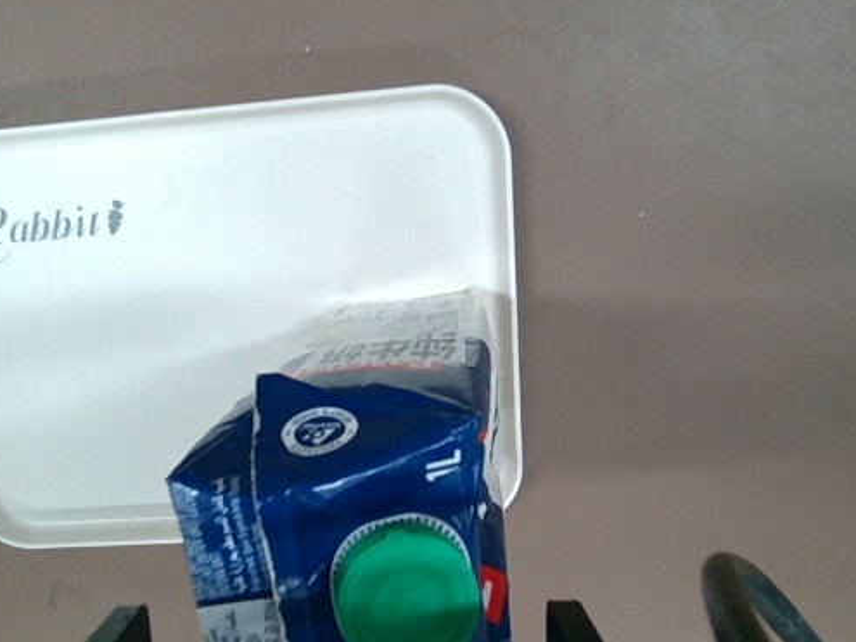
Looking at the picture, would you say the cream tray located at (182,296) is left or right of the green cap located at (405,606)?
[A] right
[B] left
[B]
Looking at the frame, which way is the carton located at (338,471) from the green cap located at (405,606), up or down?
[A] down
[B] up
[B]
To reach where the carton located at (338,471) sits, must the cream tray located at (182,296) move closer to the camera or farther from the camera?
[A] farther
[B] closer
[B]
From where the camera sits, is the cream tray located at (182,296) closer or farther than the green cap located at (405,606)?
[A] closer
[B] farther
[B]
Which direction, right or left, would a robot push the carton located at (338,471) to get it to the cream tray located at (182,296)?
[A] right
[B] left
[B]
The carton located at (338,471) remains still. In the picture, must the cream tray located at (182,296) travel down or up to get to it?
[A] down
[B] up
[A]
